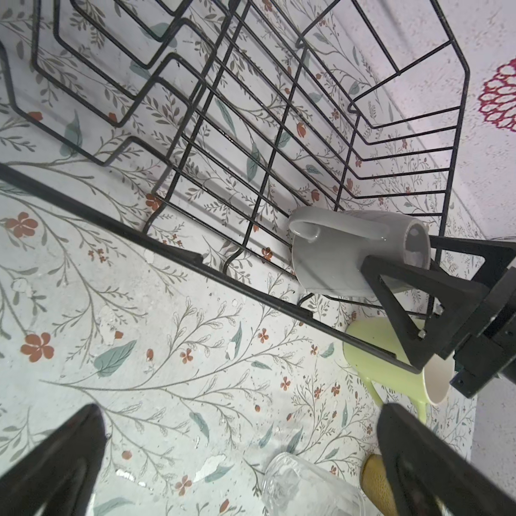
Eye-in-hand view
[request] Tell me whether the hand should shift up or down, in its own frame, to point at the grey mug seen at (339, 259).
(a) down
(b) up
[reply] (a)
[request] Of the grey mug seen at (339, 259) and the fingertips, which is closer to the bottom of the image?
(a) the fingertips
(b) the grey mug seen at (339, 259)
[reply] (a)
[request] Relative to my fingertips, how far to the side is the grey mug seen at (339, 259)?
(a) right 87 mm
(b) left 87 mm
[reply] (a)
